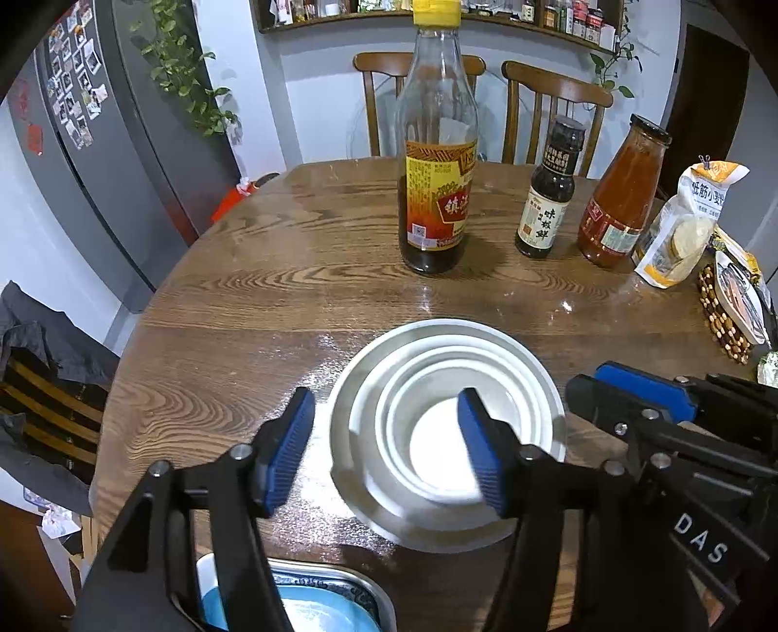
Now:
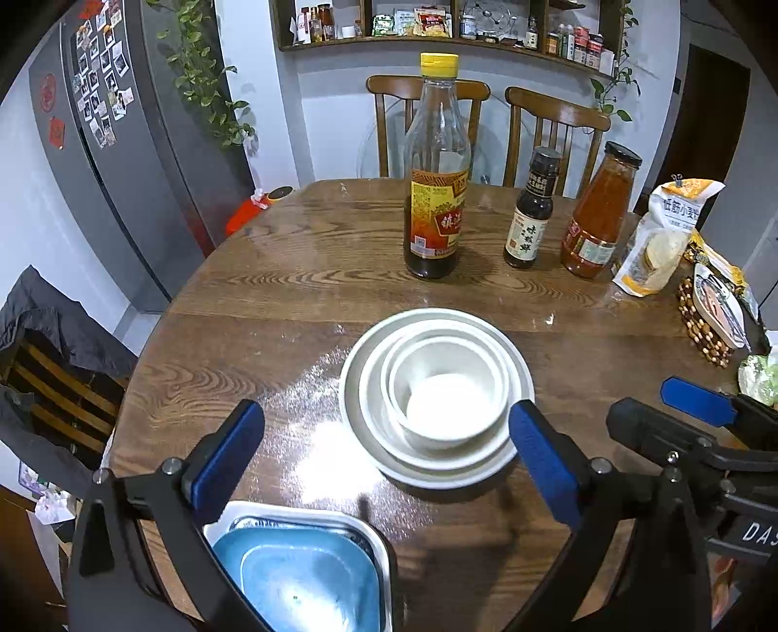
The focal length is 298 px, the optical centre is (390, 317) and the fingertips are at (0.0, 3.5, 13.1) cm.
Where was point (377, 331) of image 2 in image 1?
[369, 351]
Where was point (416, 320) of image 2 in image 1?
[420, 336]
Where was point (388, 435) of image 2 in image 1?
[388, 486]
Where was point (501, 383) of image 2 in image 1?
[528, 415]
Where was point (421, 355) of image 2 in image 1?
[427, 381]
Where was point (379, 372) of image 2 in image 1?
[374, 406]
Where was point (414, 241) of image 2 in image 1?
[411, 230]
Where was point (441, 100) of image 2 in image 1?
[442, 55]
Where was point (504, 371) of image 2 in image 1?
[532, 403]
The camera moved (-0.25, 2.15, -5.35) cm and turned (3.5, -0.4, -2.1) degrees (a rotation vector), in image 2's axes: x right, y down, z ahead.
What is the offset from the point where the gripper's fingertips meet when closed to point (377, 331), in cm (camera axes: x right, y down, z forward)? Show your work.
Match in image 1: (369, 351)
Lens distortion: small
Corrected for the turn = (369, 351) rotated by (-3.5, 0.4, 2.1) degrees = (369, 369)
Parallax in y = 369 - 331 = 38 px
Pixels from centre = 369 - 317 = 52 px
Depth = (focal length × move down - pixels from centre × move ahead) / parallax = (298 × 2.15 - 52 × (-5.35)) / 38 = (640.7 - (-278.2)) / 38 = 918.9 / 38 = 24.2 cm
Right of the camera = (x - centre x) × depth / focal length = (377 - 390) × 24.2 / 298 = -1.1 cm
Down from the camera = (y - centre y) × depth / focal length = (331 - 317) × 24.2 / 298 = 1.1 cm
From the fingertips = (right, down, depth) - fingertips = (-1.1, 1.1, 24.2) - (0.0, 3.5, 13.1) = (-1.1, -2.4, 11.1) cm
Between the fingers? no
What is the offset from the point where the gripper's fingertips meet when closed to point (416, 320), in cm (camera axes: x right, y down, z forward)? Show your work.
Match in image 1: (420, 336)
Lens distortion: small
Corrected for the turn = (420, 336) rotated by (-3.5, 0.4, 2.1) degrees = (421, 356)
Parallax in y = 356 - 320 = 36 px
Pixels from centre = 356 - 317 = 39 px
Depth = (focal length × move down - pixels from centre × move ahead) / parallax = (298 × 2.15 - 39 × (-5.35)) / 36 = (640.7 - (-208.65)) / 36 = 849.35 / 36 = 23.6 cm
Right of the camera = (x - centre x) × depth / focal length = (416 - 390) × 23.6 / 298 = 2.1 cm
Down from the camera = (y - centre y) × depth / focal length = (320 - 317) × 23.6 / 298 = 0.2 cm
From the fingertips = (right, down, depth) - fingertips = (2.1, 0.2, 23.6) - (0.0, 3.5, 13.1) = (2.1, -3.3, 10.5) cm
Between the fingers? no
